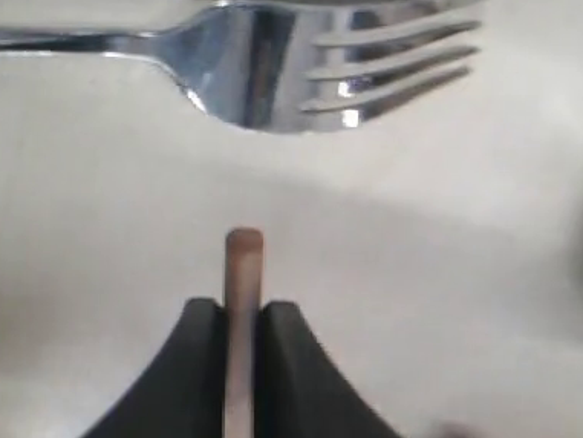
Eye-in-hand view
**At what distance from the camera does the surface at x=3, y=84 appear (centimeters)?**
In this image, the depth of the surface at x=3, y=84 is roughly 14.1 cm.

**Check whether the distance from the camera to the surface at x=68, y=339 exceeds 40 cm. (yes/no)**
no

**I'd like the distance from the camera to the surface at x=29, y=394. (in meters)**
The camera is separated from the surface at x=29, y=394 by 0.183 m.

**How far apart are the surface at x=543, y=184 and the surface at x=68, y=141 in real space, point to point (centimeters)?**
A string stretched from the surface at x=543, y=184 to the surface at x=68, y=141 would measure 11.7 cm.

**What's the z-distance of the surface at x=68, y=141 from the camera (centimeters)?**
The surface at x=68, y=141 has a depth from the camera of 15.1 cm.

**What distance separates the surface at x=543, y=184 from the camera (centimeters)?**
The distance from the camera to the surface at x=543, y=184 is 19.5 cm.

